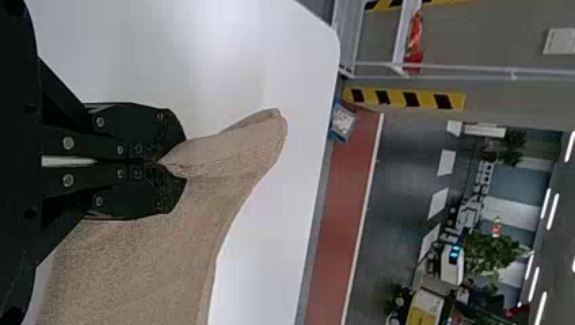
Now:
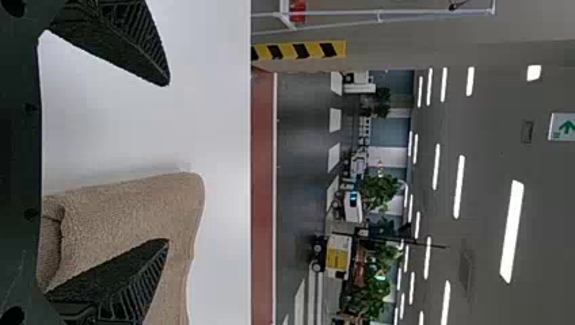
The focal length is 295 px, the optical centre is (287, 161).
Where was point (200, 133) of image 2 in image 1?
[246, 252]
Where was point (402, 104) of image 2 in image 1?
[540, 154]
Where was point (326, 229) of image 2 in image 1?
[414, 282]
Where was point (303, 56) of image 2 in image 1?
[413, 104]
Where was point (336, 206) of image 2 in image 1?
[432, 258]
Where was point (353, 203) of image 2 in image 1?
[453, 260]
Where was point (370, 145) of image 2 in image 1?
[489, 195]
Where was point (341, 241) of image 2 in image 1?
[429, 302]
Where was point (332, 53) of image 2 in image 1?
[448, 106]
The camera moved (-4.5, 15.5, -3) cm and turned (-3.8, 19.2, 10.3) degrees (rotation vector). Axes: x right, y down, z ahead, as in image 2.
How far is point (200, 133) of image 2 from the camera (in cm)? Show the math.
Match in image 1: (246, 252)
Lens distortion: small
Without the rotation = (246, 252) rotated by (3.8, -19.2, -10.3) degrees = (156, 255)
Disparity in y = 255 - 133 = 122 px
Pixels from centre = 255 - 161 = 94 px
Depth = (focal length * move down - pixels from centre * move ahead) / disparity = (295 * 15.5 - 94 * (-3)) / 122 = (4572.5 - (-282)) / 122 = 4854.5 / 122 = 39.8 cm
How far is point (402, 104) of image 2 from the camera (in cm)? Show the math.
Match in image 1: (540, 154)
Lens distortion: small
Without the rotation = (540, 154) rotated by (3.8, -19.2, -10.3) degrees = (399, 108)
Disparity in y = 108 - 104 = 4 px, too small to triangulate
Estimated depth ≈ 1113.8 cm
